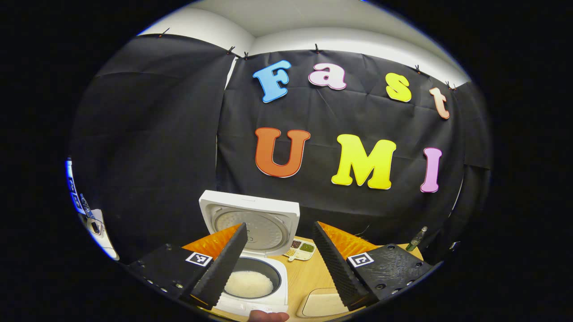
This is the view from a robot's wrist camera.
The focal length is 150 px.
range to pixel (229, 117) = 80 centimetres
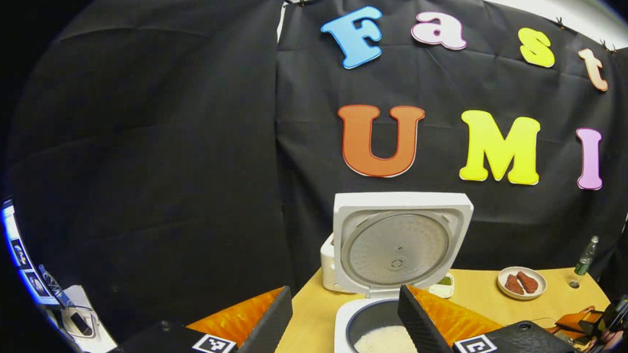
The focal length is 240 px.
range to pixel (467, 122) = 65 centimetres
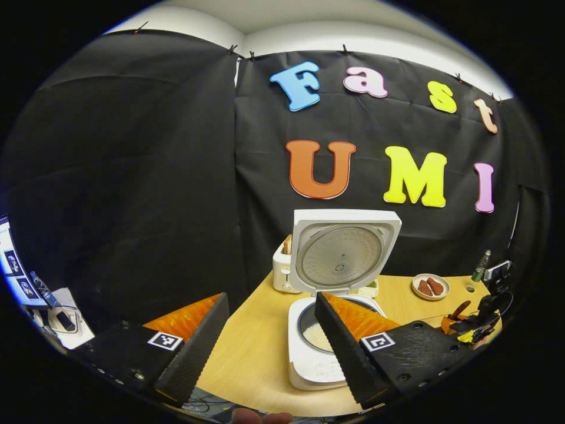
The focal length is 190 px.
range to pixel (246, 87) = 77 centimetres
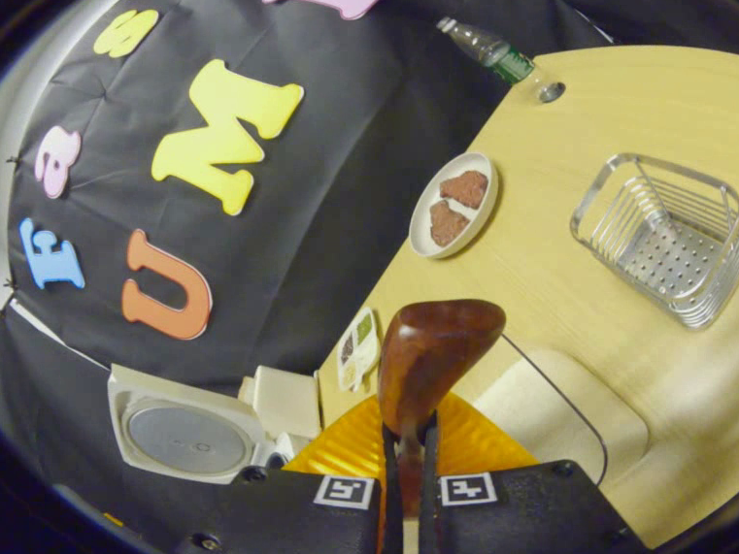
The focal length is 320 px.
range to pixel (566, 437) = 18 centimetres
